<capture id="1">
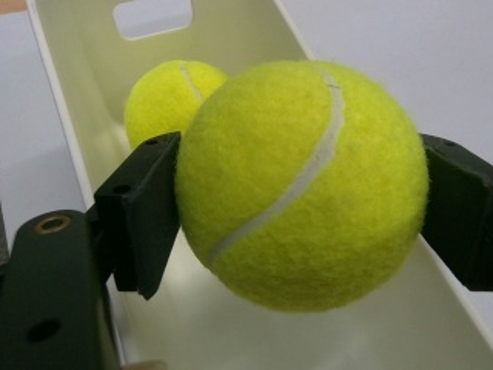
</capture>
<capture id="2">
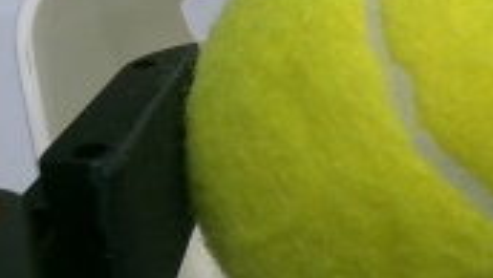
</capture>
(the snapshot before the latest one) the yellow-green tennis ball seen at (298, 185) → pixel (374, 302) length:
4.3 in
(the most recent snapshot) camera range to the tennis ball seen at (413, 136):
2.8 in
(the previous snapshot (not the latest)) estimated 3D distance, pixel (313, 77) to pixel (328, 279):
1.9 in
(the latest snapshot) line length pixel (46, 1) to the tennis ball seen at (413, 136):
3.6 in
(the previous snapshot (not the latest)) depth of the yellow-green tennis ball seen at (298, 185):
2.8 in
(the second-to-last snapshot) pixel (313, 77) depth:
3.1 in
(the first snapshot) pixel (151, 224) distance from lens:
3.3 in
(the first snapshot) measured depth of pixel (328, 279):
3.0 in
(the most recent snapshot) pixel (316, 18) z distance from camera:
3.0 in
